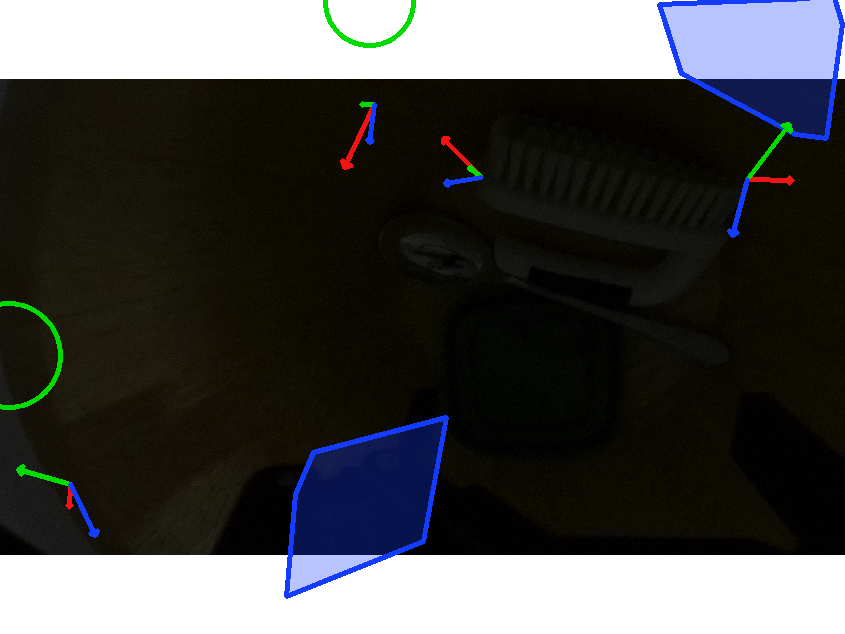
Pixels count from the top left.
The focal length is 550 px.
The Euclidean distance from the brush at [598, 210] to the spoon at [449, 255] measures 7.3 cm.
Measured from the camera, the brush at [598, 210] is 22.3 cm away.
